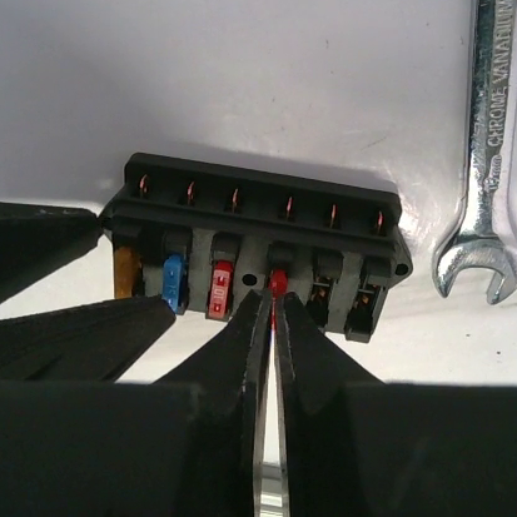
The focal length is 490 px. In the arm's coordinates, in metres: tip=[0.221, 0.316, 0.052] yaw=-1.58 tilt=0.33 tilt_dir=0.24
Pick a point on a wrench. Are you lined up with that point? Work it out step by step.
Wrench: at (482, 242)
Where the gripper would land: (267, 279)
Gap right in the image ≈ 0.074 m
Gap up in the image ≈ 0.001 m
Image right, in the arm's axes = (cos(yaw), sin(yaw)) = (cos(-1.58), sin(-1.58)) = (-0.009, -1.000)
Image up, in the arm's axes = (-sin(yaw), cos(yaw)) = (1.000, -0.009)
Move = gap right * image right + gap up * image up = 0.074 * (-0.009, -1.000) + 0.001 * (1.000, -0.009) = (0.000, -0.074) m
Goal = tip + move = (0.221, 0.316) + (0.000, -0.074) = (0.221, 0.242) m
Length of the move = sqrt(0.000^2 + (-0.074)^2) = 0.074 m
Lined up (within 0.02 m)? 0.074 >= 0.02, so no
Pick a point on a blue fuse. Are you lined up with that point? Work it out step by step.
Blue fuse: at (173, 267)
Where the gripper would land: (267, 279)
Gap right in the image ≈ -0.028 m
Gap up in the image ≈ 0.008 m
Image right, in the arm's axes = (cos(yaw), sin(yaw)) = (cos(-1.58), sin(-1.58)) = (-0.009, -1.000)
Image up, in the arm's axes = (-sin(yaw), cos(yaw)) = (1.000, -0.009)
Move = gap right * image right + gap up * image up = -0.028 * (-0.009, -1.000) + 0.008 * (1.000, -0.009) = (0.008, 0.028) m
Goal = tip + move = (0.221, 0.316) + (0.008, 0.028) = (0.229, 0.344) m
Length of the move = sqrt(0.008^2 + 0.028^2) = 0.029 m
Lined up (within 0.02 m)? 0.029 >= 0.02, so no
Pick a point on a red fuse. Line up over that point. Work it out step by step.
Red fuse: at (223, 269)
Where the gripper would land: (267, 279)
Gap right in the image ≈ -0.013 m
Gap up in the image ≈ 0.007 m
Image right, in the arm's axes = (cos(yaw), sin(yaw)) = (cos(-1.58), sin(-1.58)) = (-0.009, -1.000)
Image up, in the arm's axes = (-sin(yaw), cos(yaw)) = (1.000, -0.009)
Move = gap right * image right + gap up * image up = -0.013 * (-0.009, -1.000) + 0.007 * (1.000, -0.009) = (0.007, 0.013) m
Goal = tip + move = (0.221, 0.316) + (0.007, 0.013) = (0.228, 0.329) m
Length of the move = sqrt(0.007^2 + 0.013^2) = 0.015 m
Lined up already (within 0.02 m)? 0.015 < 0.02, so yes
